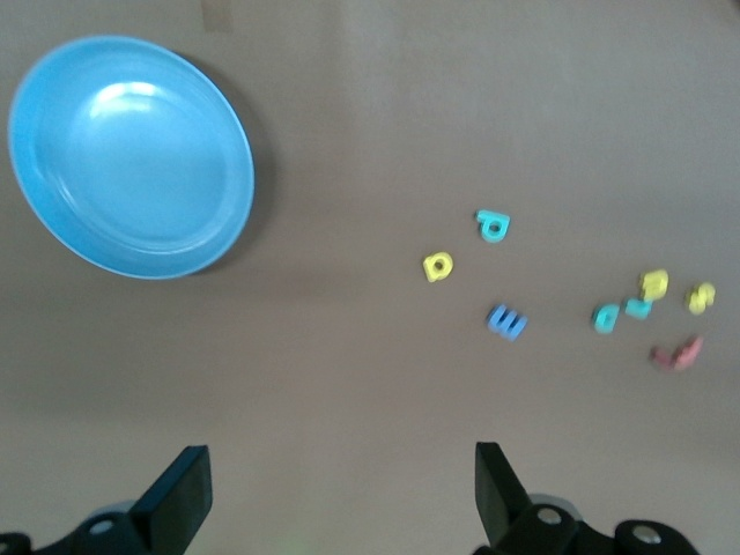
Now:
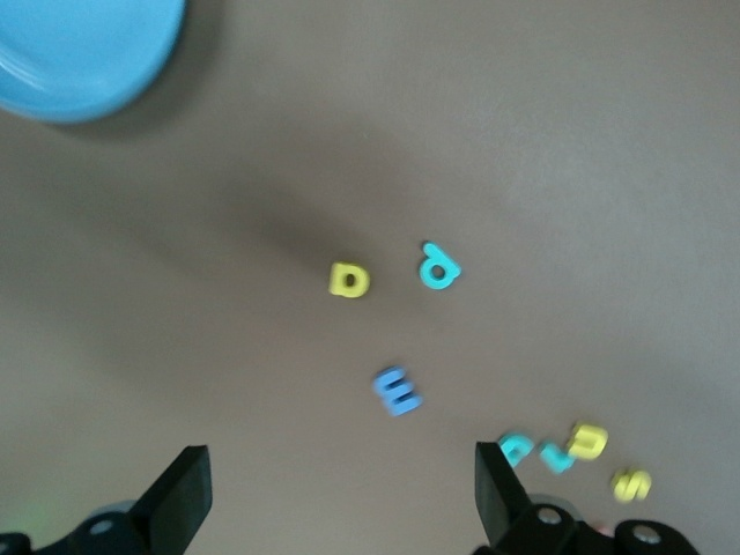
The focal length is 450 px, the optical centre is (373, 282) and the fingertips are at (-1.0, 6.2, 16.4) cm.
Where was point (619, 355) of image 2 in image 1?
[645, 213]
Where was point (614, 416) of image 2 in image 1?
[664, 256]
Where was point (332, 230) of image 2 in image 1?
[410, 239]
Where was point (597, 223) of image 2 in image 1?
[584, 135]
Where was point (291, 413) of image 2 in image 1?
[441, 376]
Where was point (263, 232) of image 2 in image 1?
[365, 266]
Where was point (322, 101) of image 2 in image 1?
[362, 159]
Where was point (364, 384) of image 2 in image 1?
[482, 329]
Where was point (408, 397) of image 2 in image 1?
[516, 321]
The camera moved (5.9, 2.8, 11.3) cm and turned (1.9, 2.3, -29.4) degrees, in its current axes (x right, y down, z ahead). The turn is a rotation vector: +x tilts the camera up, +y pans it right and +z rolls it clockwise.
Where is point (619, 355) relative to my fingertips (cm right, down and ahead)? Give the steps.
Match in image 1: (645, 213)
Lens distortion: small
With the camera's turn undone = (645, 213) rotated by (-1.9, -2.3, 29.4) degrees = (617, 363)
Disparity in y = 363 - 355 = 8 px, too small to triangulate
Estimated depth ~ 32.7 cm
Right of the camera ~ 18.0 cm
Down from the camera ~ 5.4 cm
Offset = (right, down, depth) - fingertips = (18.0, 5.4, 32.7) - (-1.0, 6.2, 16.4) = (19.0, -0.8, 16.3) cm
Between the fingers? no
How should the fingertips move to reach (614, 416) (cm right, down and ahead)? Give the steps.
Match in image 1: (664, 256)
Lens distortion: small
With the camera's turn undone = (664, 256) rotated by (-1.9, -2.3, 29.4) degrees = (613, 409)
Disparity in y = 409 - 416 = -7 px, too small to triangulate
Estimated depth ~ 34.2 cm
Right of the camera ~ 18.5 cm
Down from the camera ~ 10.3 cm
Offset = (right, down, depth) - fingertips = (18.5, 10.3, 34.2) - (-1.0, 6.2, 16.4) = (19.5, 4.1, 17.8) cm
Between the fingers? no
